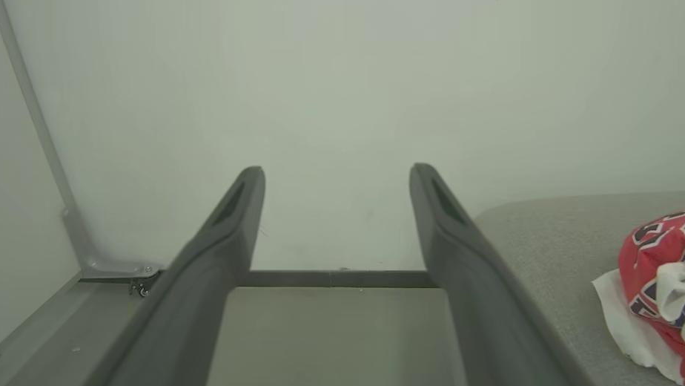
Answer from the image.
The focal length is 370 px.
<question>Straight-line distance, the spot at pixel x=417, y=140 to the spot at pixel x=508, y=103?
a) 11.9in
b) 20.5in
c) 6.9in</question>
<answer>c)</answer>
<question>Give me the range from the camera to the spot at pixel x=417, y=140.
a) 16.4in
b) 29.7in</question>
<answer>b)</answer>
<question>What's the range from the camera to the spot at pixel x=300, y=105?
a) 29.6in
b) 20.0in</question>
<answer>a)</answer>
<question>If I'm looking through this camera, how far away is the spot at pixel x=55, y=272?
a) 20.0in
b) 33.6in</question>
<answer>b)</answer>
